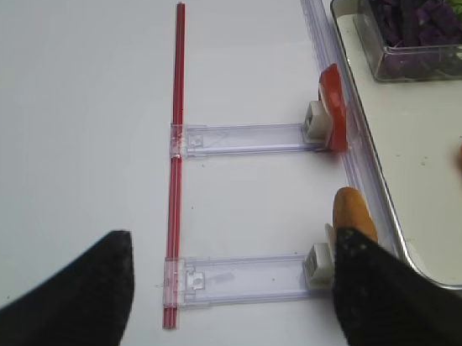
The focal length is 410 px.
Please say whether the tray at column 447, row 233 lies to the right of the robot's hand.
Yes.
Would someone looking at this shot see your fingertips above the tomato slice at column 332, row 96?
No.
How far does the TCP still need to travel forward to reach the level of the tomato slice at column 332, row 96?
Roughly 0.257 meters ahead of the tips.
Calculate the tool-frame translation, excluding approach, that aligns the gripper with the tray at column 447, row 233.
Shift 0.186 meters right and 0.115 meters down.
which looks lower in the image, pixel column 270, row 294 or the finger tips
In the image, pixel column 270, row 294 appears lower than the finger tips.
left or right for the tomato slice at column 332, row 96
My answer: right.
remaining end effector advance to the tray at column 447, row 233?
About 0.204 meters, forward only.
